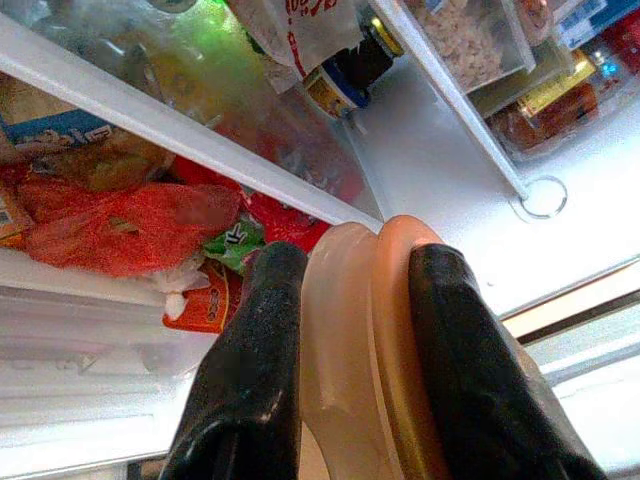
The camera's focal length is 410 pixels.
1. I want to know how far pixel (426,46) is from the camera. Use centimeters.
22.9 cm.
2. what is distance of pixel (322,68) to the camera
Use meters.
0.503 m.
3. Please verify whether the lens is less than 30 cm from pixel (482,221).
Nope.
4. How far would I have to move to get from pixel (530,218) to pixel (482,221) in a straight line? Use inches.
1.9 in.
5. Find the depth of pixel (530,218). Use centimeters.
42.9 cm.
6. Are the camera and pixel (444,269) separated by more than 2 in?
Yep.
